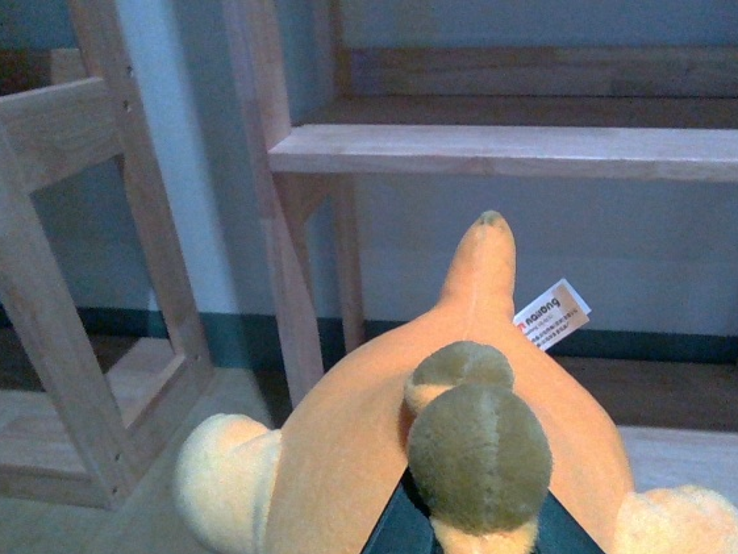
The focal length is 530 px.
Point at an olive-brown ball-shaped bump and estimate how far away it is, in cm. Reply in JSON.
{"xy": [480, 457], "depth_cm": 6.8}
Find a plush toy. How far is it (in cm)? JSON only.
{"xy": [450, 398], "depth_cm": 7.5}
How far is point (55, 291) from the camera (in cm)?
59.6
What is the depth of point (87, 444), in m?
0.66
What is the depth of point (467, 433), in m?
0.07
